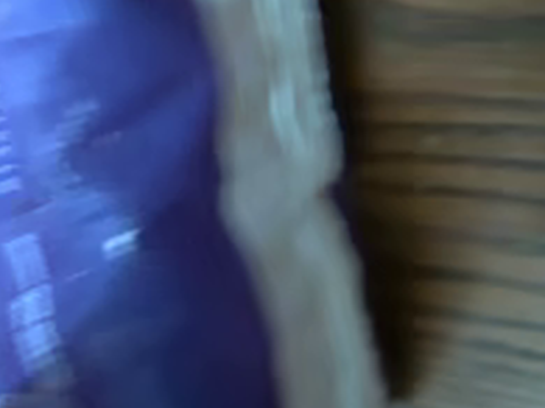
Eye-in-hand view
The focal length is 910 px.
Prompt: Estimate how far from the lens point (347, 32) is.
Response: 5.0in

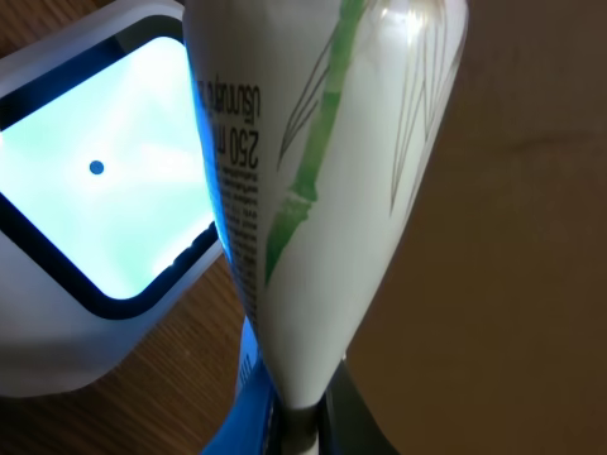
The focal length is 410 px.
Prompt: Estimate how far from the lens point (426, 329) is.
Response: 12.1in

